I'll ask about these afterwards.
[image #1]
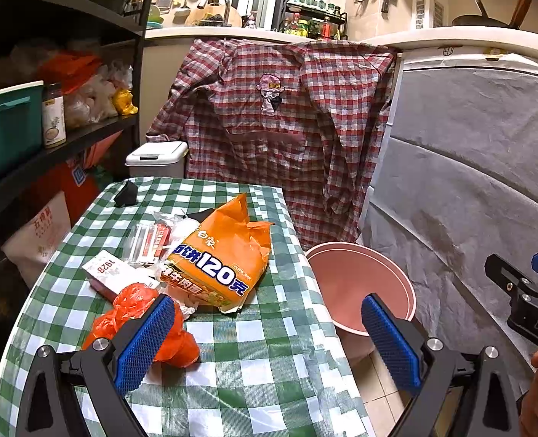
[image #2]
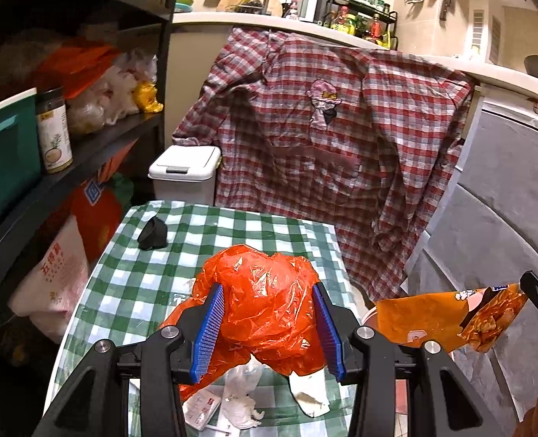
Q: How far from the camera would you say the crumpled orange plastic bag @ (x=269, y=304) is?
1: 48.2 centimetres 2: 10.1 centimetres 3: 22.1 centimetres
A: 2
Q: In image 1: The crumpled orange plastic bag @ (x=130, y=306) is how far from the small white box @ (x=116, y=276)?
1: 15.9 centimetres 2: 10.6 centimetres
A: 2
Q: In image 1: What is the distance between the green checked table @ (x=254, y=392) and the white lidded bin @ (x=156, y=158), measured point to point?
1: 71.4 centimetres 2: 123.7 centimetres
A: 1
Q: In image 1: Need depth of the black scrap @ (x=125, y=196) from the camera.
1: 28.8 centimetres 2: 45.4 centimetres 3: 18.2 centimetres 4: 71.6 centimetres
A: 2
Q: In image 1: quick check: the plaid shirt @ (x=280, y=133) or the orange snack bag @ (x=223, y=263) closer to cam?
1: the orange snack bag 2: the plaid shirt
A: 1
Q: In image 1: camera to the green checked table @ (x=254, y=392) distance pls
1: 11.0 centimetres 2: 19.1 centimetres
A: 2
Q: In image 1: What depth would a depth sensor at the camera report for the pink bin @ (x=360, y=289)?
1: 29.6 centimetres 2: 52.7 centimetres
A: 2
